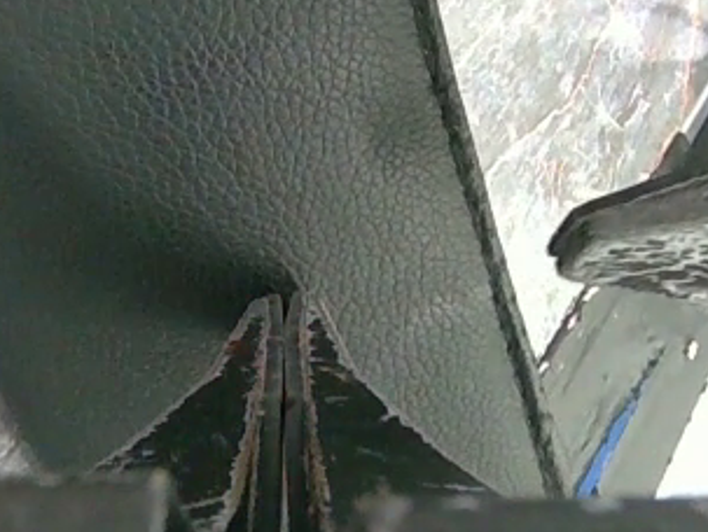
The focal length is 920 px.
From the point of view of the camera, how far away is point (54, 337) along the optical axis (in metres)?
0.153

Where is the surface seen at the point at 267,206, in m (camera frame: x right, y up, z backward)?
(-0.014, 0.009, -0.144)

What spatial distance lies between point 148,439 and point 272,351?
0.032 meters

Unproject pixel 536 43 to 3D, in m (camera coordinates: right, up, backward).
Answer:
(0.060, 0.074, -0.304)

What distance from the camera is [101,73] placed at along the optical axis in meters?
0.131

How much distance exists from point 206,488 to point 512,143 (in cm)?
23.8

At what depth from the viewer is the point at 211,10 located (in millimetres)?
131

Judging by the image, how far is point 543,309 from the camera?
1.065 feet

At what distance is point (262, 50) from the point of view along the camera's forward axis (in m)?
0.135

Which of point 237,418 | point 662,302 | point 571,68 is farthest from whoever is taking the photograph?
point 662,302

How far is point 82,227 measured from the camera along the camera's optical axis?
0.462 ft

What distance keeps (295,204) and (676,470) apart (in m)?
0.332

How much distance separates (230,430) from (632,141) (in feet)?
1.002

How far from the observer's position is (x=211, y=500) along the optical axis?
0.073 metres

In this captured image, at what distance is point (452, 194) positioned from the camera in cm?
15.7

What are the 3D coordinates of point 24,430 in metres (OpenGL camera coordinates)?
(-0.062, -0.031, -0.171)

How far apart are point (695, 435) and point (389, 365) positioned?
1.048 feet

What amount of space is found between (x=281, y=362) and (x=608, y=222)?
0.044m

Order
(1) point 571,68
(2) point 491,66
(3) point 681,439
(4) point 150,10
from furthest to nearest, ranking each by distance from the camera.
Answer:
(3) point 681,439 → (1) point 571,68 → (2) point 491,66 → (4) point 150,10

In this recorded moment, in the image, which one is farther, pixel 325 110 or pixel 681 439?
pixel 681 439

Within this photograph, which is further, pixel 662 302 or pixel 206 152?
pixel 662 302

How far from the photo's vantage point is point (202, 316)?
149 mm
